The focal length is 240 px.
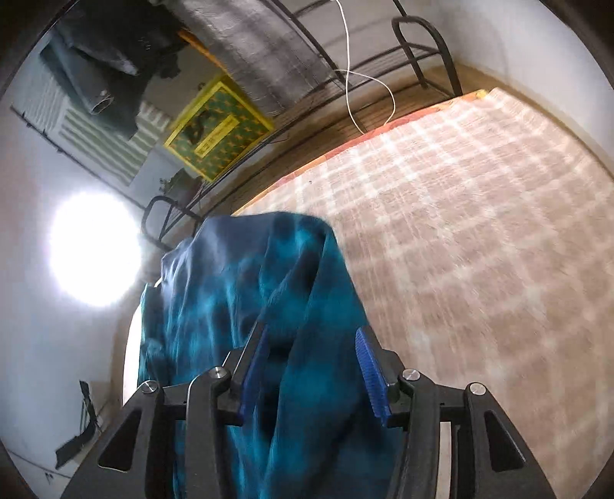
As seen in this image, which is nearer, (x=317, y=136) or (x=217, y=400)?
(x=217, y=400)

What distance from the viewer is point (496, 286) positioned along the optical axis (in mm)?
132

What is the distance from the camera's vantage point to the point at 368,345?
0.099 meters

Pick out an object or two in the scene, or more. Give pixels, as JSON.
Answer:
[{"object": "black metal rack", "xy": [418, 50]}]

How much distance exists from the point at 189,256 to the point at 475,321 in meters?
0.415

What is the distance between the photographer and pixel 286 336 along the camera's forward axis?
0.594 feet

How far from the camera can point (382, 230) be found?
0.686ft

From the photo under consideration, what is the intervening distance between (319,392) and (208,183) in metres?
0.960

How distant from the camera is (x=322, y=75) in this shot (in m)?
0.532

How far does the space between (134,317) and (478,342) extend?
0.913m

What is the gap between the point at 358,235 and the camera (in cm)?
22.2

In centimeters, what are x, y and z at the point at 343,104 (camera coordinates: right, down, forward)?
(15.5, -74.8, 90.0)

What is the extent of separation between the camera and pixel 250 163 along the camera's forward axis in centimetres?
111.8

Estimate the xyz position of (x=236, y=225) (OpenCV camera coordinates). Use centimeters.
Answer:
(-10.6, -5.8, 32.7)

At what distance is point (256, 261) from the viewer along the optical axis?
0.860 feet

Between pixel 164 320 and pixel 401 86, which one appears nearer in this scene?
pixel 164 320

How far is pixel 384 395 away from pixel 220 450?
5.6cm

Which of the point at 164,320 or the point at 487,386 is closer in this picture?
the point at 487,386
